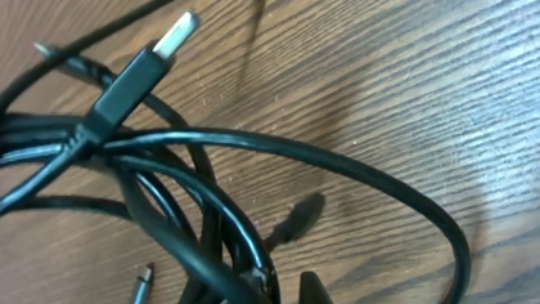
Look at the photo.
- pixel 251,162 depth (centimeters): 20.6
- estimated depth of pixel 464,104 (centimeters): 14.8
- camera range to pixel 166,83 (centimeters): 24.4
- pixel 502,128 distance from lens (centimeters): 14.1
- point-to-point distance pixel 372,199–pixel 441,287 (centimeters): 4.1
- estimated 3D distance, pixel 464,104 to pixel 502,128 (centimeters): 1.5
